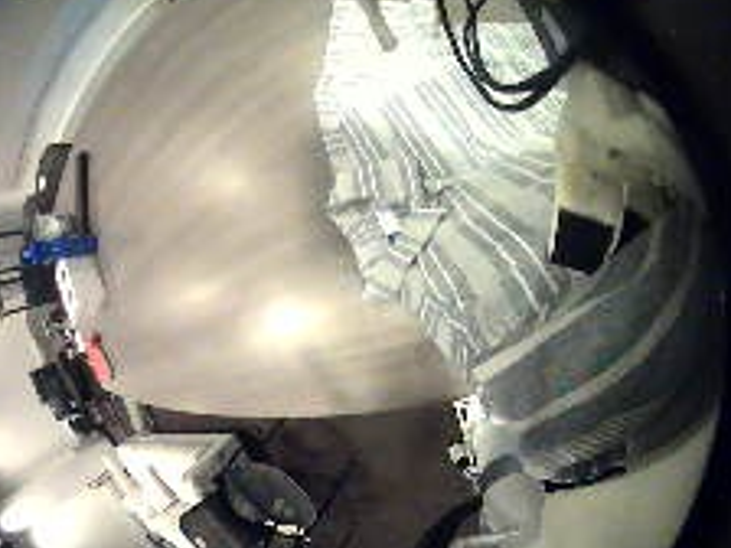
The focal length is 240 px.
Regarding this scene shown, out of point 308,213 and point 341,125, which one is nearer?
point 341,125

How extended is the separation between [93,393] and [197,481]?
10.589 feet

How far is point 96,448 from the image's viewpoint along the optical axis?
1574 mm

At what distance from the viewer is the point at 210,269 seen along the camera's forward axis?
38.6cm

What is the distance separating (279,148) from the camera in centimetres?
34.7

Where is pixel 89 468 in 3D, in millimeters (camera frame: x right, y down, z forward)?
(-4025, 2787, 1263)

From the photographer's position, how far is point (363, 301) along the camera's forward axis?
34.4 centimetres

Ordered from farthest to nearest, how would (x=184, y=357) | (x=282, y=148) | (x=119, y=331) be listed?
(x=119, y=331) → (x=184, y=357) → (x=282, y=148)

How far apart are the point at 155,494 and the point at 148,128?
2.511m

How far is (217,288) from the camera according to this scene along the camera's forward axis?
1.270 ft

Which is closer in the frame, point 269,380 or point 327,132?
point 327,132

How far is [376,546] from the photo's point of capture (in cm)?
124.7

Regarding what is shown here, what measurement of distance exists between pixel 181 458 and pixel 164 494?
606 millimetres

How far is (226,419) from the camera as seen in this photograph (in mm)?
1313

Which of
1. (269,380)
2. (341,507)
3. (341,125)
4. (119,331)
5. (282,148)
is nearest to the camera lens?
(341,125)

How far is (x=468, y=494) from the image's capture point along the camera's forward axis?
3.632 ft

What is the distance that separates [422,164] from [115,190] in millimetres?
719

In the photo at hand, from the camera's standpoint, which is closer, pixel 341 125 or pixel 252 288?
pixel 341 125

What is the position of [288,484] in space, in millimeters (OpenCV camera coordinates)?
(-302, 979, 829)

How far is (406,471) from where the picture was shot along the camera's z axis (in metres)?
1.168

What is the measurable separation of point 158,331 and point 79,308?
1.089 feet

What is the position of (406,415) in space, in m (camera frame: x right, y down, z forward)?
(0.247, 0.711, 1.150)

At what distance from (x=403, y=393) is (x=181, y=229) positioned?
49.7 cm
